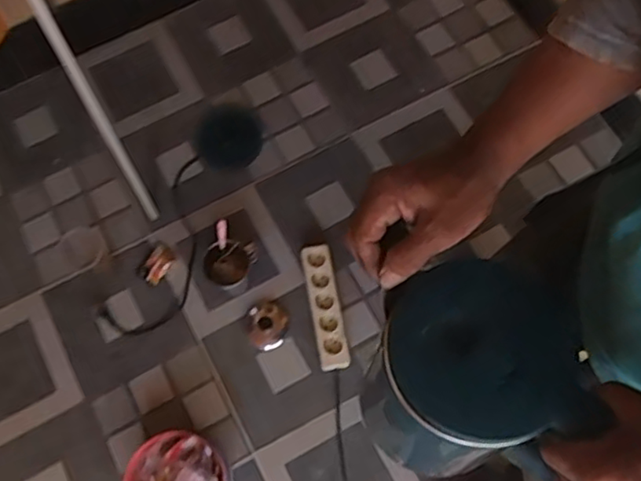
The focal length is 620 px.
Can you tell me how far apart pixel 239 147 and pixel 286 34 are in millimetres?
284

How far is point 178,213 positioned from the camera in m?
1.251

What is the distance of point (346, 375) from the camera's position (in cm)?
116.2

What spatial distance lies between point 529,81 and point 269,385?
856 mm

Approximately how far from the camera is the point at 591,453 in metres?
0.385

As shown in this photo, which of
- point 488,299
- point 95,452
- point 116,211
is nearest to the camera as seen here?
point 488,299

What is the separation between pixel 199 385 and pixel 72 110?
0.635 metres

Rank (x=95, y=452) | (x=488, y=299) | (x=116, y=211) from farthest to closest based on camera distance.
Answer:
(x=116, y=211), (x=95, y=452), (x=488, y=299)

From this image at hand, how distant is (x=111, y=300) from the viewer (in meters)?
1.187

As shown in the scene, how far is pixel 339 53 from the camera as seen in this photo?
136.4 centimetres

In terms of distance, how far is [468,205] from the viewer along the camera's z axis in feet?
1.402

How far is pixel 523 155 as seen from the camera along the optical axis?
0.436 meters

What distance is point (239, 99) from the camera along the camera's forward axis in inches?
52.67

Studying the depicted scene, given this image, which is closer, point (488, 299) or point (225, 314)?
point (488, 299)

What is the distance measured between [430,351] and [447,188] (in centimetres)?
11.3

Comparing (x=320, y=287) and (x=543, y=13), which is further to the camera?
(x=543, y=13)

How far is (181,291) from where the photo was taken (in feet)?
3.939

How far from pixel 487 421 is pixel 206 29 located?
117.3cm

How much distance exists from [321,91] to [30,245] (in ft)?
2.247

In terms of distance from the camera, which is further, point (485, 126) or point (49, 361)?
point (49, 361)

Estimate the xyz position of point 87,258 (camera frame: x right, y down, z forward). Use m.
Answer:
(-0.462, 0.035, 1.200)

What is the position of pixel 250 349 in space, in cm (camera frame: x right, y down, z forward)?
(-13.6, 21.1, 118.6)

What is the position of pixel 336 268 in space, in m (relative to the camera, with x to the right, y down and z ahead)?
(0.032, 0.057, 1.264)
